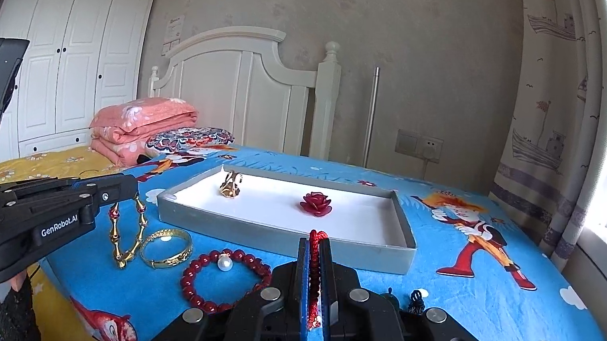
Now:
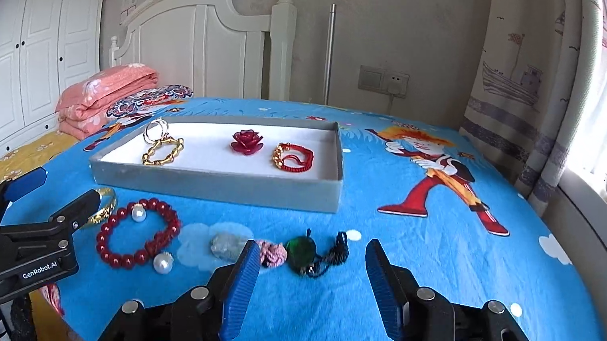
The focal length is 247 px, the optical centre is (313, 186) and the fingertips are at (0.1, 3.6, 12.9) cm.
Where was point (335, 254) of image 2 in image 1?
[415, 308]
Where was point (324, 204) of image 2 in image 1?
[398, 267]
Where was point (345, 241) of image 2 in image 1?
[421, 297]
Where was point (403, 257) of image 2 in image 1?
[460, 309]
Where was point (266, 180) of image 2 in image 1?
[347, 243]
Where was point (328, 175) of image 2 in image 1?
[394, 241]
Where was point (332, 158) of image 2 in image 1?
[394, 225]
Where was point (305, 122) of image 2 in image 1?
[360, 187]
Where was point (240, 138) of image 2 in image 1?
[311, 200]
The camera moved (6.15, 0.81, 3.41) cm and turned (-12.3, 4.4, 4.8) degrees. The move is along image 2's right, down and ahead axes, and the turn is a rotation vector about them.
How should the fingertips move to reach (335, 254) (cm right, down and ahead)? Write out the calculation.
Same point in image 1: (415, 308)
Lens distortion: too large to triangulate
Estimated depth ≈ 16.1 cm
Right of the camera ≈ 1.5 cm
Down from the camera ≈ 4.6 cm
Offset = (right, down, depth) − fingertips = (1.5, 4.6, 16.1) − (0.1, 3.6, 12.9) = (1.4, 1.0, 3.2) cm
Between the fingers? no
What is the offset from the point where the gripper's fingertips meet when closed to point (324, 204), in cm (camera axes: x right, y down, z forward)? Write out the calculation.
Same point in image 1: (398, 267)
Lens distortion: too large to triangulate
Estimated depth ≈ 20.7 cm
Right of the camera = (x − centre x) × depth / focal length = (324 − 313) × 20.7 / 247 = 0.9 cm
Down from the camera = (y − centre y) × depth / focal length = (204 − 186) × 20.7 / 247 = 1.5 cm
Offset = (right, down, depth) − fingertips = (0.9, 1.5, 20.7) − (0.1, 3.6, 12.9) = (0.8, -2.1, 7.8) cm
Between the fingers? no
